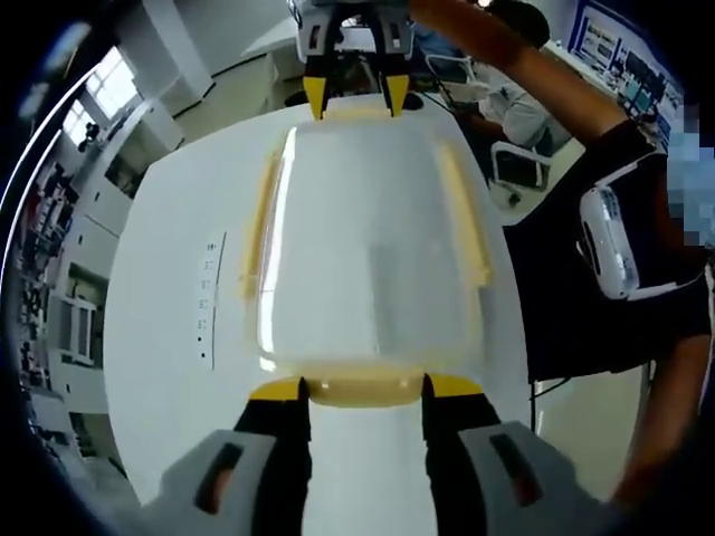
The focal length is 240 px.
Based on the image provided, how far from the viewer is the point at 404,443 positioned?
0.937 ft

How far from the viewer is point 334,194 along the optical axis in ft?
0.517

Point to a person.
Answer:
(627,223)

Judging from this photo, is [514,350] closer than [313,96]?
No

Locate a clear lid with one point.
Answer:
[369,246]

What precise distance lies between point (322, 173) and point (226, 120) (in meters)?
2.670

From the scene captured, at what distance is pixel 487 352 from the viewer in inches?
12.63

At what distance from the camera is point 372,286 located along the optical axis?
13.8 centimetres

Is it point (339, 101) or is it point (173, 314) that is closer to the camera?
point (173, 314)

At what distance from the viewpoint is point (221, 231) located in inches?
17.52

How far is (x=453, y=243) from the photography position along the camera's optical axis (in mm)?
146

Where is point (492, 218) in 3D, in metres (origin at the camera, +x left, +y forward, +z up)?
(-0.245, 0.396, 0.095)

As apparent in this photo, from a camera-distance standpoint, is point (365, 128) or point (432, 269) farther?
point (365, 128)

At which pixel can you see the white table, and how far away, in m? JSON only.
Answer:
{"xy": [168, 279], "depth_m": 0.422}

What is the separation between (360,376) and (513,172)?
108.3 centimetres

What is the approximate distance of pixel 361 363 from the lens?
122mm

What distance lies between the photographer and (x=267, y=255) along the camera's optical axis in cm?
14.4

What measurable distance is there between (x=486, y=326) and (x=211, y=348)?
1.606 feet

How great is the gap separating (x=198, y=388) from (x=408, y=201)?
48.9cm

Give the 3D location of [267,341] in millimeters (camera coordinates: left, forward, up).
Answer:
(57, 127, -43)
